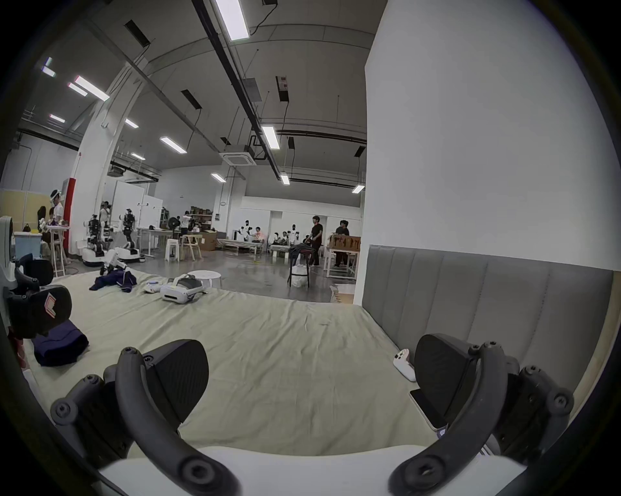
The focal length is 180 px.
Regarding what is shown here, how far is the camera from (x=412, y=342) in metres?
0.49

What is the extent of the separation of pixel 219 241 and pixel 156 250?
2888 millimetres

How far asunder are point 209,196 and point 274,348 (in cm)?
859.2

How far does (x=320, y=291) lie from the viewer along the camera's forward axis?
317.0 centimetres

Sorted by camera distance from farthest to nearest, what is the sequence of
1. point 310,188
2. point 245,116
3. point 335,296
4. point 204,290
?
point 310,188 > point 245,116 > point 335,296 > point 204,290

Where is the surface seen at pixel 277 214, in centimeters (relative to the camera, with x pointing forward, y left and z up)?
(756.5, 138.6, 143.5)

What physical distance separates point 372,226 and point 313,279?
2.95 metres

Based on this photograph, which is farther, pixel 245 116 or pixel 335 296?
pixel 245 116

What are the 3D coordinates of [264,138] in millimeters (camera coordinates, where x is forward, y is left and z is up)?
(4573, 1327, 3160)

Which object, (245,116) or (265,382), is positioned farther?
(245,116)

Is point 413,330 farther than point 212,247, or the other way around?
point 212,247

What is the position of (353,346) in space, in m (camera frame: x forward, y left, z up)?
(0.599, -0.154, -0.356)

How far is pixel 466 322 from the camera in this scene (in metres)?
0.30

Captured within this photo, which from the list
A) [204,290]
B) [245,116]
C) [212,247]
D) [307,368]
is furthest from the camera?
[212,247]

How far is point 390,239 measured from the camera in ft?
3.09

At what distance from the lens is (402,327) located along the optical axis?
0.58 metres

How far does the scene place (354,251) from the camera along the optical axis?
4.30 meters

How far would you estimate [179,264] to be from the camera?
11.419ft

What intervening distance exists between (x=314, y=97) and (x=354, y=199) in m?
4.55

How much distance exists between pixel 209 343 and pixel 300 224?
716.8cm

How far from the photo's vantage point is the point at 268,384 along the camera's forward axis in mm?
371

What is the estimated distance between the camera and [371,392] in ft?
1.17

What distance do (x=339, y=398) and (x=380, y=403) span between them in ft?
0.33
